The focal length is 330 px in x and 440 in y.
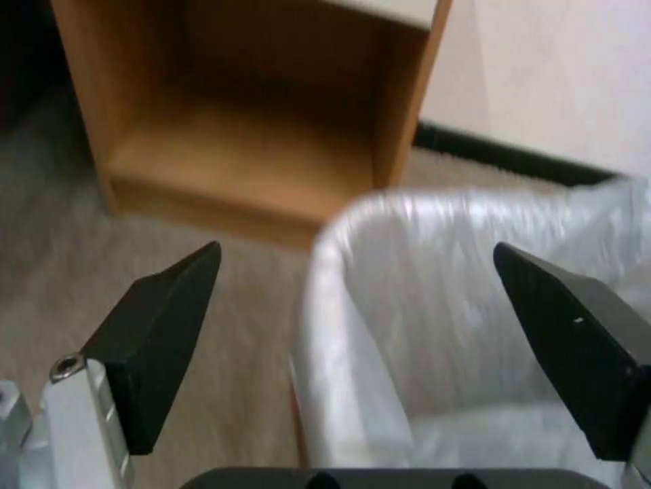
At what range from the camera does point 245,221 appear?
48.3cm

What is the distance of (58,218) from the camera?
46.3 cm

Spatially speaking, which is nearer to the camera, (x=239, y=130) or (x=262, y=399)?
(x=262, y=399)

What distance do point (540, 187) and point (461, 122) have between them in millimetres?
222

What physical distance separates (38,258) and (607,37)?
3.155ft

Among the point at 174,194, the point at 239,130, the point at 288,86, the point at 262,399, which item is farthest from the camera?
the point at 288,86

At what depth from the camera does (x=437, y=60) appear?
65.1 cm

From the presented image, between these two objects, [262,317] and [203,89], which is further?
[203,89]

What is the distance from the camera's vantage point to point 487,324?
0.629 feet

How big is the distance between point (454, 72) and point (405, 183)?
0.190m

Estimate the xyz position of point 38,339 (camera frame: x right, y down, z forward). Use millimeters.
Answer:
(-331, 83, 377)

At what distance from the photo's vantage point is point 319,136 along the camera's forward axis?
575 mm

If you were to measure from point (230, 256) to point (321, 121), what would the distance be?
25.2 cm

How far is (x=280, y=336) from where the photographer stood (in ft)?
1.435

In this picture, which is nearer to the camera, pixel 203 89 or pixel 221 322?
pixel 221 322

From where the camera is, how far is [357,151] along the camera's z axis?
1.857 feet

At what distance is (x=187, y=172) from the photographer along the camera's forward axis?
1.536ft

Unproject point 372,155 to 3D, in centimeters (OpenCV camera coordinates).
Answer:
(7.9, -11.2, 55.9)

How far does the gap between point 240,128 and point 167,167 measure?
133mm

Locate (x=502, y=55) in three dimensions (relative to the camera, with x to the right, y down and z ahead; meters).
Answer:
(0.343, -0.274, 0.636)

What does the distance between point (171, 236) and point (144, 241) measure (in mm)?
37

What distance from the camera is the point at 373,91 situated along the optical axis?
0.643 metres

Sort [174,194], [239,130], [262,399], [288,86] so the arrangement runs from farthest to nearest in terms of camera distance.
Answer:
[288,86]
[239,130]
[174,194]
[262,399]
